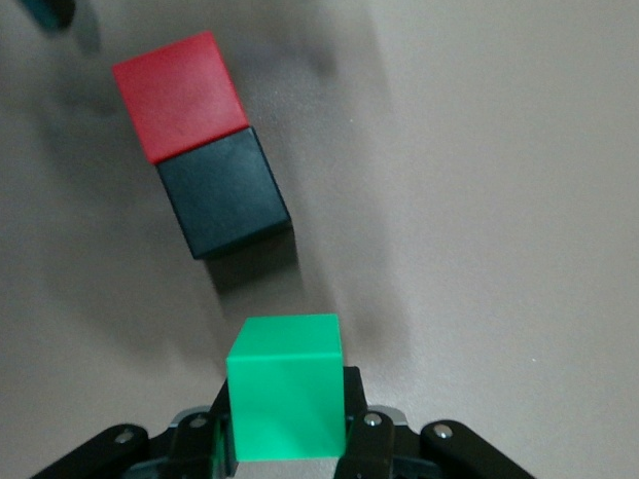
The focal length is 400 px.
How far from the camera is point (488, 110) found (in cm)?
17.2

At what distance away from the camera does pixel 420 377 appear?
0.17 m

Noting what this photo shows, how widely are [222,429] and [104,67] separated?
0.15 m

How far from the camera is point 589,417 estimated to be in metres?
0.17

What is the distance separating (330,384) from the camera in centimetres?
11.4

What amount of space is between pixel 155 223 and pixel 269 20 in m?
0.10

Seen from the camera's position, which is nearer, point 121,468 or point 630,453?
point 121,468

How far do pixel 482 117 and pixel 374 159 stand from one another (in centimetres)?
5.1

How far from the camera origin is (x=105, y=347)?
0.528 feet

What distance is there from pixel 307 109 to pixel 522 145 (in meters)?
0.10

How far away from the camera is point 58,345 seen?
0.16m

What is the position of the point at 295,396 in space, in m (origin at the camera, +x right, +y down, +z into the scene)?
(-0.007, 0.045, 0.114)

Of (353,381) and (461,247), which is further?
(461,247)

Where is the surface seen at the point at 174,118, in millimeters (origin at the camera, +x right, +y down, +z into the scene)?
(-43, -36, 118)

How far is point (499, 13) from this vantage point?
0.17 metres

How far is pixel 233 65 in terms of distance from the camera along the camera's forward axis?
6.55 inches

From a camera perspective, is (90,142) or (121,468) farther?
(90,142)

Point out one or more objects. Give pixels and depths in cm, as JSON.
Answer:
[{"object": "red cube", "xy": [180, 94], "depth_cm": 11.8}, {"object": "black cube", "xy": [223, 194], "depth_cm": 11.9}, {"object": "green cube", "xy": [286, 387], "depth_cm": 11.4}]
